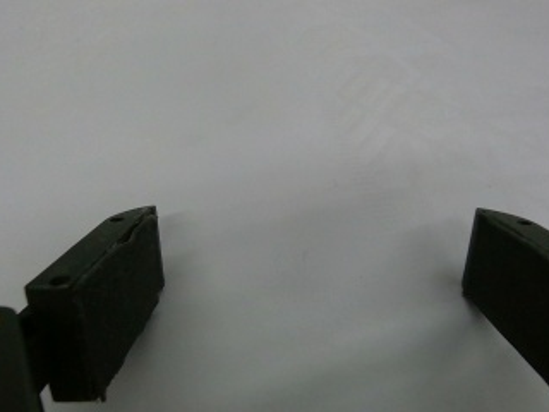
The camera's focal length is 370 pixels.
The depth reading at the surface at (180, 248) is 113 mm.
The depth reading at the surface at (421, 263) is 109 mm.
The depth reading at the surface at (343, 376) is 96 mm.
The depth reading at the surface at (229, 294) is 107 mm.
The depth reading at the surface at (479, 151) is 127 mm.
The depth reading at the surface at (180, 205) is 120 mm.
